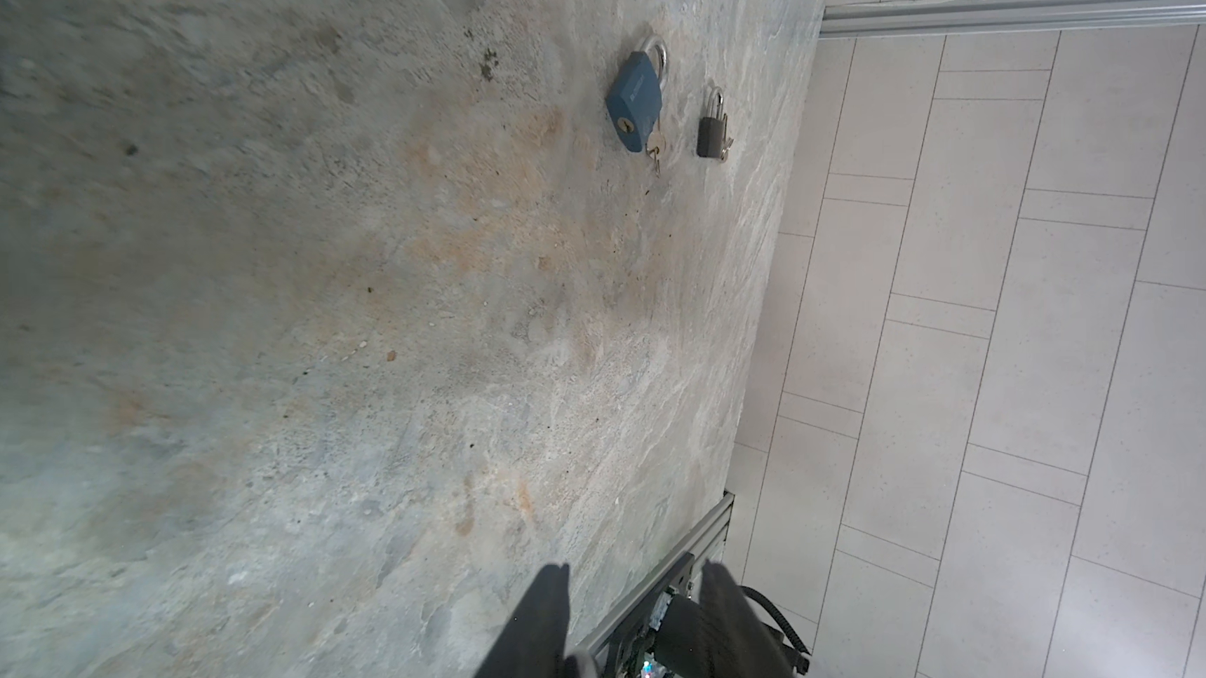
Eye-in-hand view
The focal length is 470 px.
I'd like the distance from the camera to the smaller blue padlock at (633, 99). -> 25.8 cm
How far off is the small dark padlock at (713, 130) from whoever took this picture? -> 38.1 cm
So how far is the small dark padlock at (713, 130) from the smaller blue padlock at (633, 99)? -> 14.2 cm
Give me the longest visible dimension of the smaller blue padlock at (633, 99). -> 6.6 cm
